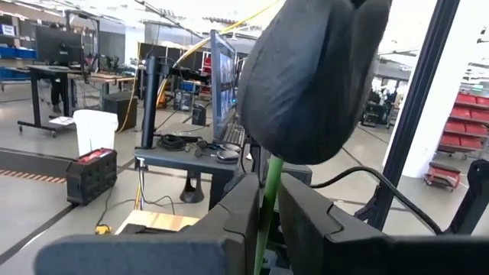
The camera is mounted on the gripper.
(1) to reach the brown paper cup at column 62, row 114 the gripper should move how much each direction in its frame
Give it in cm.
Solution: not found
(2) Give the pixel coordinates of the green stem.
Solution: column 266, row 206
